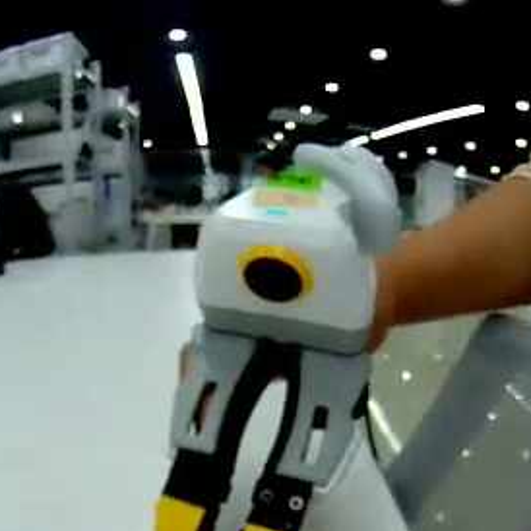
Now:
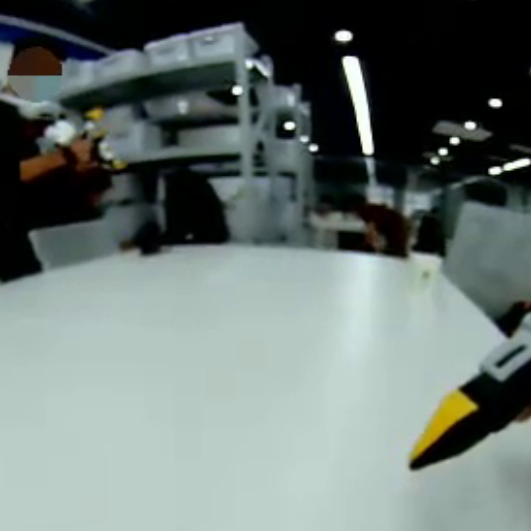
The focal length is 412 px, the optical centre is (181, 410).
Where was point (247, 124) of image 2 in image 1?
[70, 133]
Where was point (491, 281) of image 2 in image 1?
hidden
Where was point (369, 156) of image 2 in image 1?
[203, 147]
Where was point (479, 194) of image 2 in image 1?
hidden
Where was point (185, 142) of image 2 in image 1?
[15, 154]
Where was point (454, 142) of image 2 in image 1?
[289, 127]
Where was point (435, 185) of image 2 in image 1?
[270, 169]
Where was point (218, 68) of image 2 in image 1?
[46, 79]
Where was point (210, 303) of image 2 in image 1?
[14, 327]
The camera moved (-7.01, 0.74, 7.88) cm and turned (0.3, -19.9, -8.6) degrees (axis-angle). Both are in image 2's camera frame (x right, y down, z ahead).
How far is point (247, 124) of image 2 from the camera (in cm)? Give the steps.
Match in image 1: (70, 133)
Lens distortion: too large to triangulate
Depth by eye: about 166.3 cm
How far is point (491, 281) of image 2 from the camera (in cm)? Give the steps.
Match in image 1: hidden, so can't triangulate
Depth by eye: about 91.6 cm
